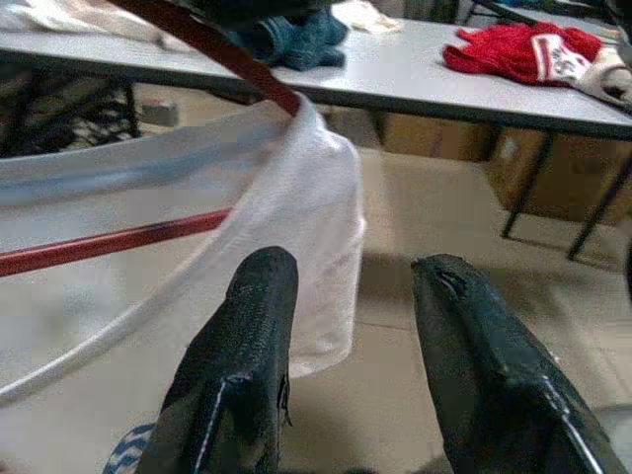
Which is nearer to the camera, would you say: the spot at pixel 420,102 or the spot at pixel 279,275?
The spot at pixel 279,275
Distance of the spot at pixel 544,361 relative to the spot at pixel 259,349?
Approximately 1.7 inches
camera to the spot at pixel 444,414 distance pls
Approximately 2.9 inches
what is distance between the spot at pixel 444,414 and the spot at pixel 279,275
Approximately 1.6 inches
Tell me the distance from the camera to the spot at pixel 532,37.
Approximately 25.9 inches
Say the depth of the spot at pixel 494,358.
Approximately 2.4 inches
